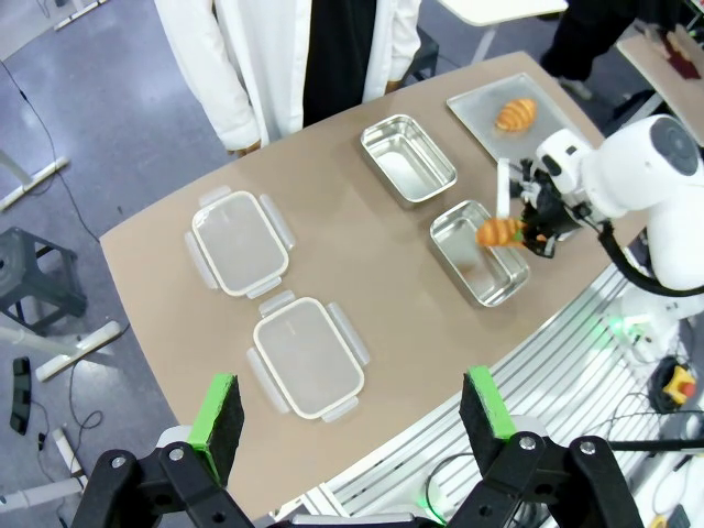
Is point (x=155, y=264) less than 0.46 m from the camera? No.
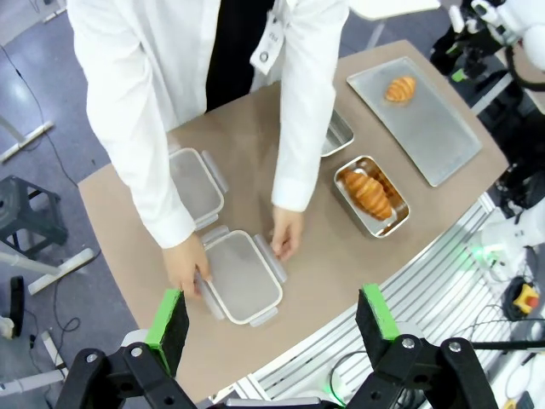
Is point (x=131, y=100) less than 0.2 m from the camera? No.
